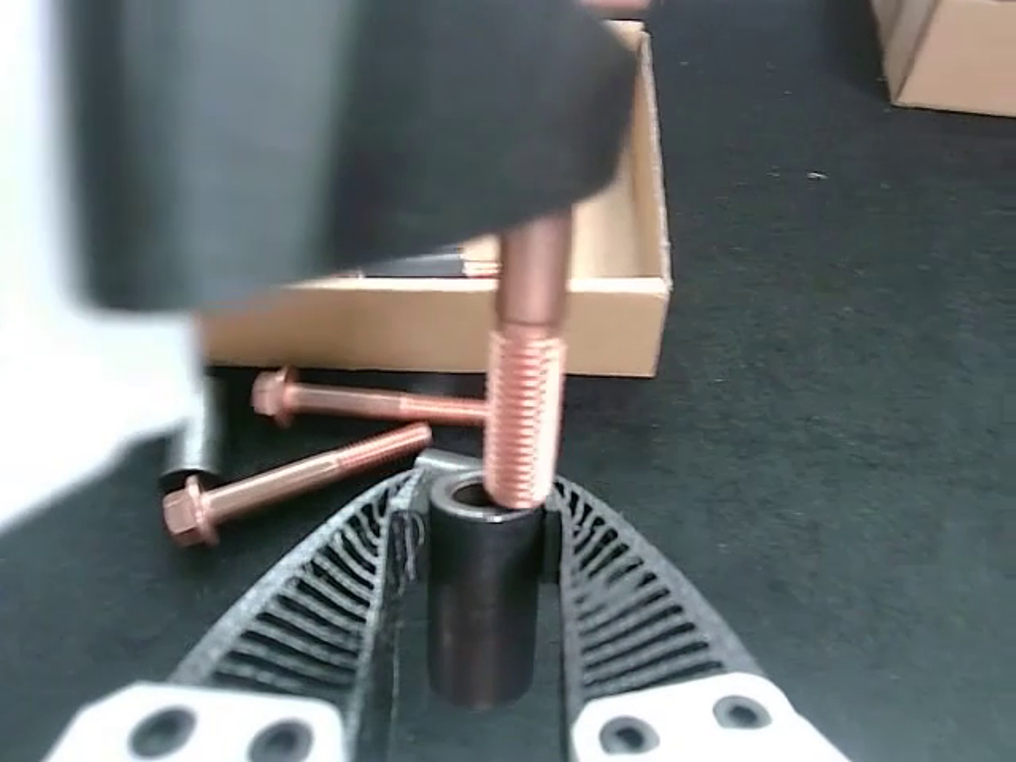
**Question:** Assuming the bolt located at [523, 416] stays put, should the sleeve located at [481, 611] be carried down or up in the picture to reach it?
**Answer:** Up

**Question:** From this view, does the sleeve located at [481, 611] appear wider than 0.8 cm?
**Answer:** Yes

